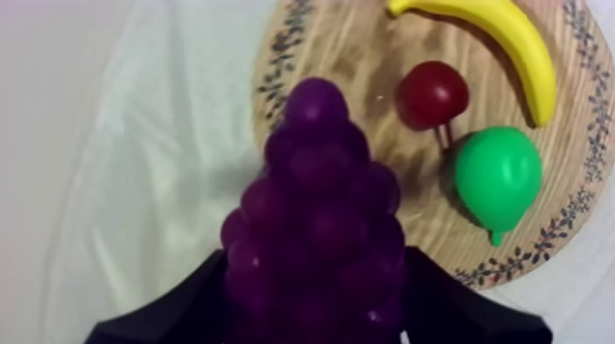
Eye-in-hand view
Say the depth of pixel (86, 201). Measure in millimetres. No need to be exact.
400

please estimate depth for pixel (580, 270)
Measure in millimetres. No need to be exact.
251

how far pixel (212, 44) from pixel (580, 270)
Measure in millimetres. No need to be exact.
421

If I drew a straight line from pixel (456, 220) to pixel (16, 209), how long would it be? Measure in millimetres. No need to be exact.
627

